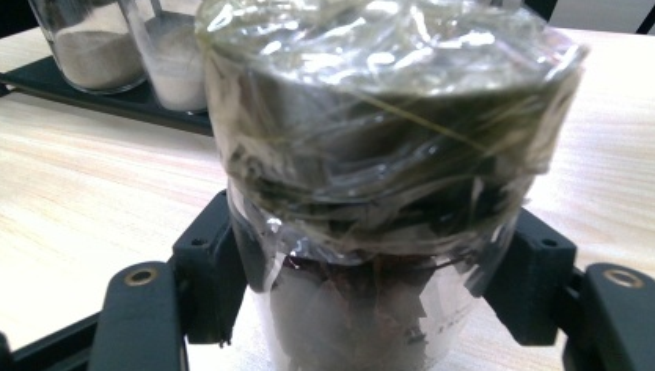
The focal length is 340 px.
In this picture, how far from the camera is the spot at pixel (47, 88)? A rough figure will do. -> 26 centimeters
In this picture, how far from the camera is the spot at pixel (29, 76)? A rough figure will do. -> 28 centimeters
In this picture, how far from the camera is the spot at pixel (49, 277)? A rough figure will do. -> 16 centimeters
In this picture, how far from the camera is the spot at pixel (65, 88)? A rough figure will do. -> 26 centimeters
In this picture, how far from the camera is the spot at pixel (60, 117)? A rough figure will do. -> 26 centimeters
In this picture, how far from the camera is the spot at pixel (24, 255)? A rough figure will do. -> 17 centimeters
